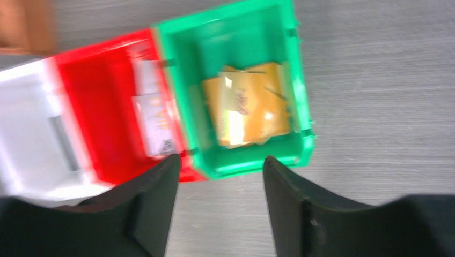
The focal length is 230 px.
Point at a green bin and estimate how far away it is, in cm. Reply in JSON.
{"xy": [241, 35], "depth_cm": 27.1}
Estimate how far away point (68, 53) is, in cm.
22.8
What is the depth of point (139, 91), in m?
0.307
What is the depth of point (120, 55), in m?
0.257
